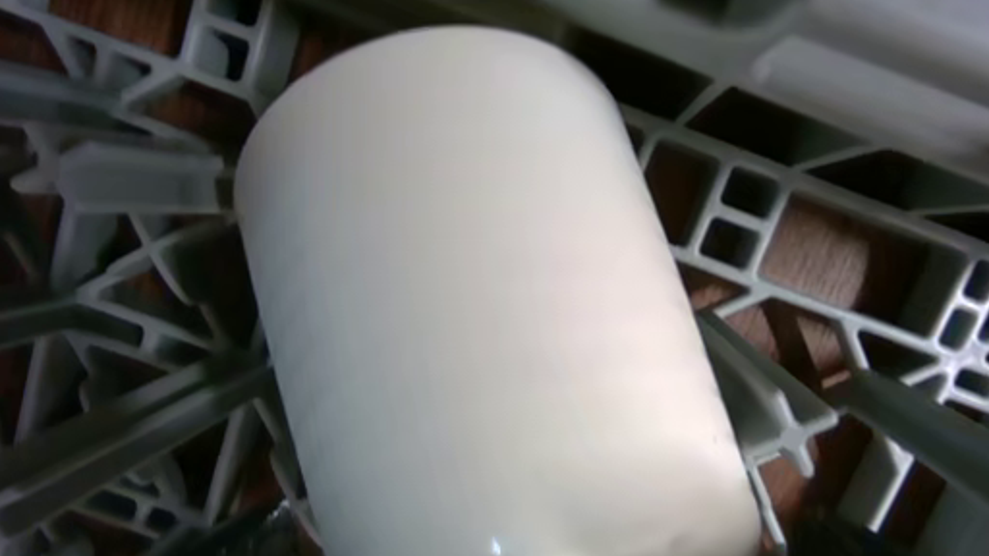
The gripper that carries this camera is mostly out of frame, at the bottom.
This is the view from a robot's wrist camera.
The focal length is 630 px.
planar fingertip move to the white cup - left by 0.00 m, then up by 0.02 m
